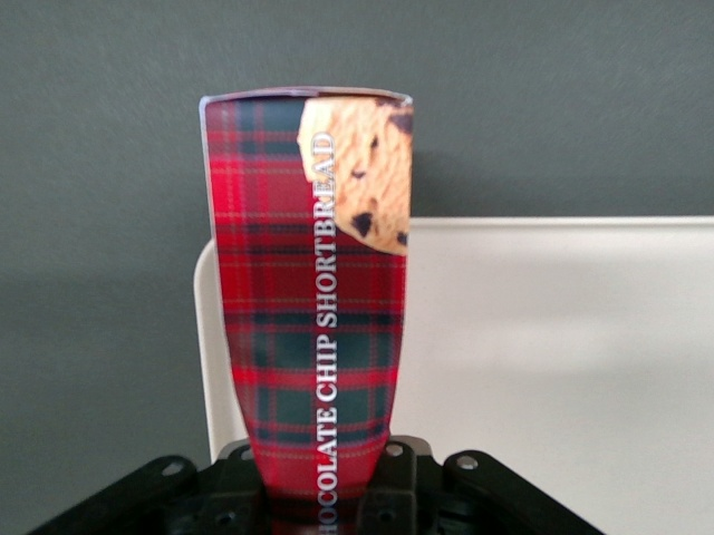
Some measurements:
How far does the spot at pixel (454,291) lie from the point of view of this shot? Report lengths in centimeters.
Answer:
about 21.8 centimeters
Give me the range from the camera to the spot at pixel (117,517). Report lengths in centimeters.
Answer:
about 9.3 centimeters
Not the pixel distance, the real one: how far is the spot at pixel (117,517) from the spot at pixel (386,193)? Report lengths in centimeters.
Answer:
about 9.0 centimeters
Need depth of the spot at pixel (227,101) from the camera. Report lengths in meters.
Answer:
about 0.084 meters
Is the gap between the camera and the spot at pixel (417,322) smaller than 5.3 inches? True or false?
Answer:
false
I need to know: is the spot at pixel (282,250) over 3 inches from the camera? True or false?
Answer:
true
